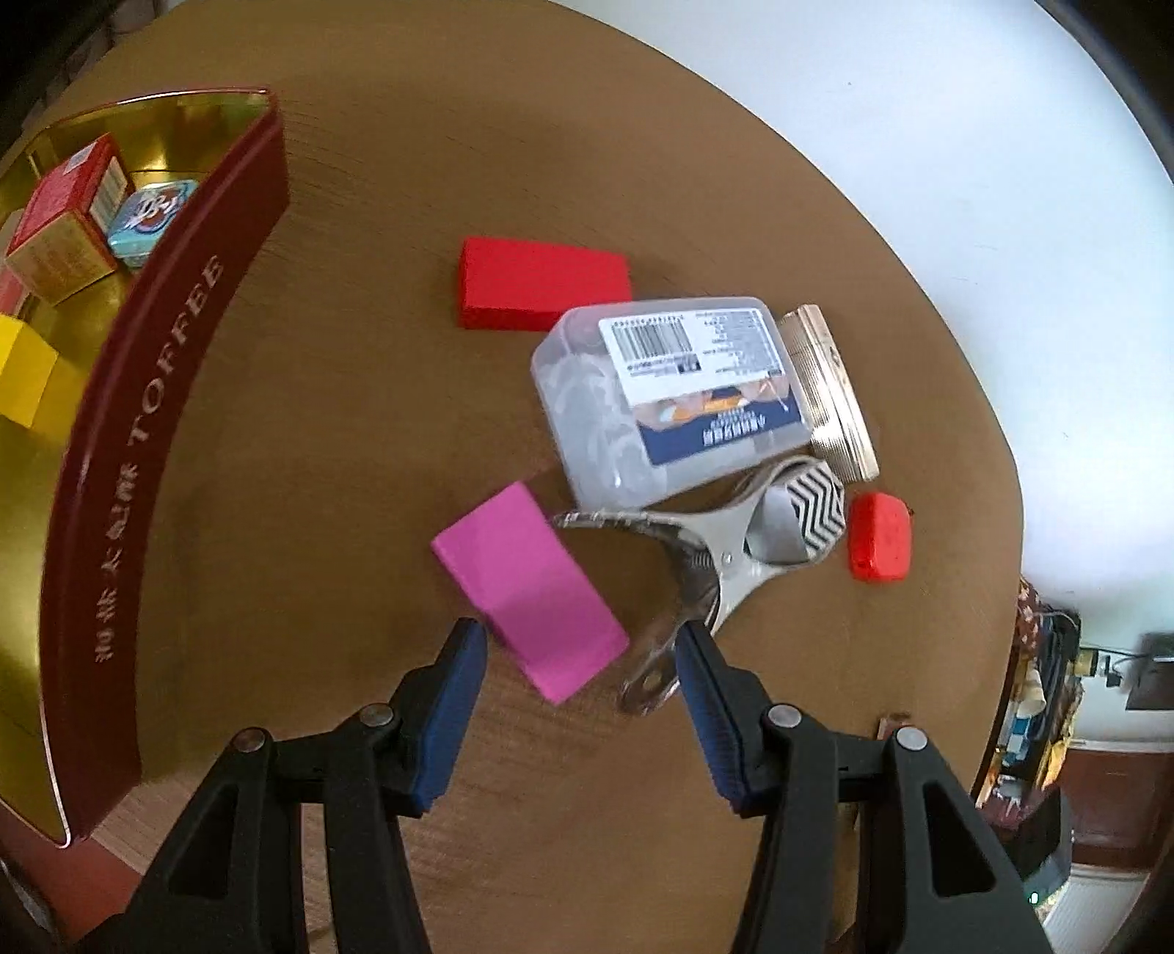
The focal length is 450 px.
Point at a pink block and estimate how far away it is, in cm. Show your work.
Position in the image: (503, 551)
Endpoints: (473, 510), (589, 678)
Size in the image = sqrt((589 - 473)**2 + (678 - 510)**2) = 204 px
Physical size ~ 5.7 cm
Distance from the camera = focal length * physical size / size in the image = 450 * 5.7 / 204 = 12.6 cm
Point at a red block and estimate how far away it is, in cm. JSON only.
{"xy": [515, 286], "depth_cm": 12.6}
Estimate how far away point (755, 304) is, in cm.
13.5
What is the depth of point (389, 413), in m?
0.12
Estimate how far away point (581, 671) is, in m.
0.12
